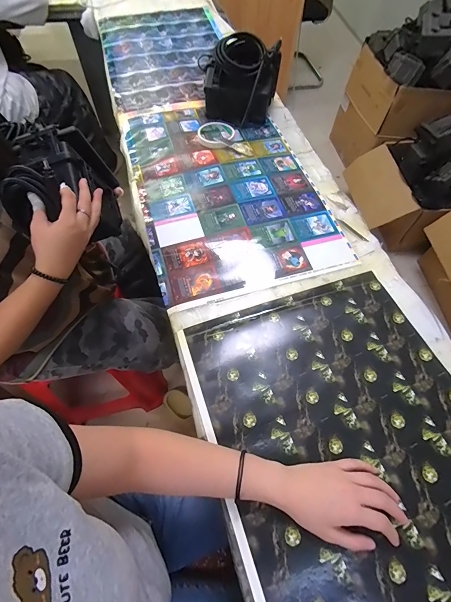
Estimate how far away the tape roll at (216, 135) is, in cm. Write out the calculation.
Endpoints: (197, 134), (235, 134)
Physical size ≈ 9.4 cm
Apparent size = 235 - 197 = 38 px
Focal length ≈ 310 px
Depth = focal length · physical size / apparent size = 310 · 9.4 / 38 = 76.7 cm
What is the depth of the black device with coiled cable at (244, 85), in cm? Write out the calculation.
Endpoints: (241, 31), (240, 127)
Physical size ≈ 23.4 cm
Apparent size = √((241 - 240)² + (127 - 31)²) = 96 px
Depth = focal length · physical size / apparent size = 310 · 23.4 / 96 = 75.6 cm
